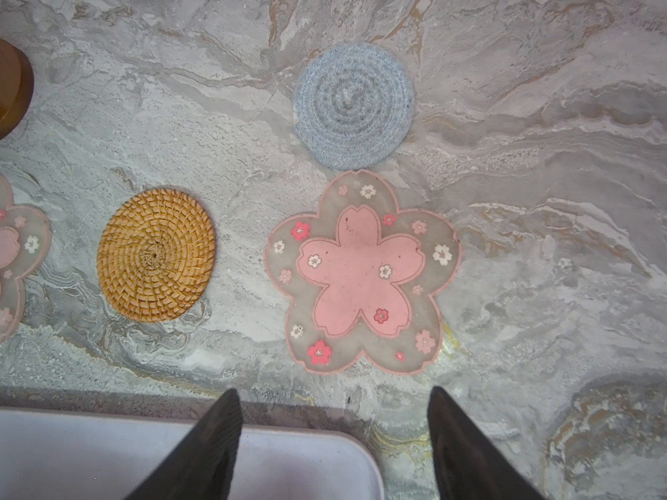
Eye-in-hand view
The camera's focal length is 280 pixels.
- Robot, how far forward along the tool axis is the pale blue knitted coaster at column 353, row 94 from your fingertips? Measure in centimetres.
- Around 21.3 cm to go.
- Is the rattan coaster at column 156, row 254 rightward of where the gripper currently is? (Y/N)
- N
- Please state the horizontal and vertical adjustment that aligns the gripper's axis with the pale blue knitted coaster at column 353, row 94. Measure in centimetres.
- Move 1.8 cm to the right and 8.8 cm up.
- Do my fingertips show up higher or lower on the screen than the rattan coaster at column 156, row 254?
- In the photo, the fingertips appear lower than the rattan coaster at column 156, row 254.
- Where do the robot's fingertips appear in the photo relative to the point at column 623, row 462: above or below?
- The robot's fingertips appear above the point at column 623, row 462 in the photo.
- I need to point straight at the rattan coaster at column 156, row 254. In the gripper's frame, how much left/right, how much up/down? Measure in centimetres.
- To line the gripper up with the rattan coaster at column 156, row 254 in its own frame, it should move 15.1 cm to the left and 2.6 cm down.
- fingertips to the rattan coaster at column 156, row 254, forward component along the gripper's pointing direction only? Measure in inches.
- 5.8 in.
